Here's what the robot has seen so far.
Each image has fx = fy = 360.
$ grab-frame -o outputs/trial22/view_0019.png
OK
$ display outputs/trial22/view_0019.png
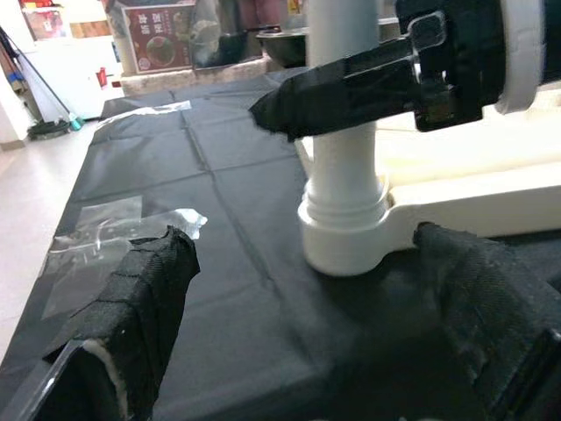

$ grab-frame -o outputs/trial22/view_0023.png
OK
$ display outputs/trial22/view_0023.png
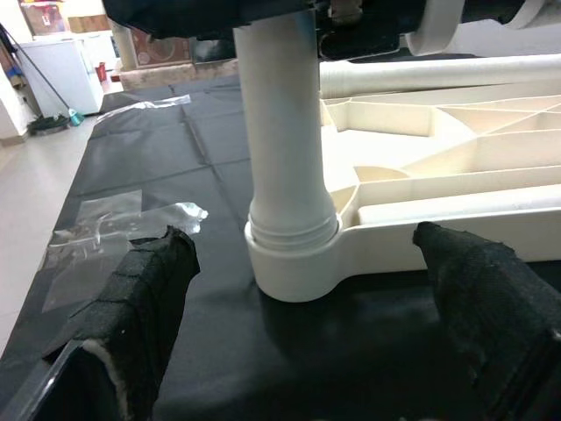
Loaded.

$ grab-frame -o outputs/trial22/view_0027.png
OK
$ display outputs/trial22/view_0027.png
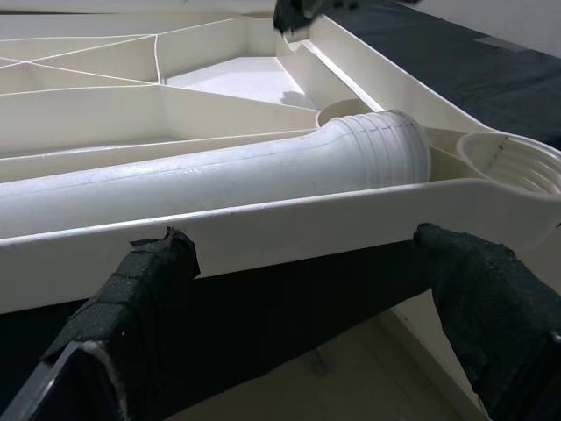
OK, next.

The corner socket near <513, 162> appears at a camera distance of 17.2 cm.
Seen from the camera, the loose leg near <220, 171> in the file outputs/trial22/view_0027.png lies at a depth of 13.9 cm.
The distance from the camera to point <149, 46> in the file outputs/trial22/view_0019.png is 112.0 cm.
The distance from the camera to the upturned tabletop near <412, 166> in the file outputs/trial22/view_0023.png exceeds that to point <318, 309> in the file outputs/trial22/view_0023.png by 5.1 cm.
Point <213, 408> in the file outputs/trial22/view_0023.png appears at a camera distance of 15.7 cm.
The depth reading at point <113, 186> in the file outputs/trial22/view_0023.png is 36.3 cm.
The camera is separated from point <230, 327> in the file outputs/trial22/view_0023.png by 19.3 cm.
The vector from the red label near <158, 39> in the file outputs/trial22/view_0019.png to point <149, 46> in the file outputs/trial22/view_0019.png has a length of 3.4 cm.
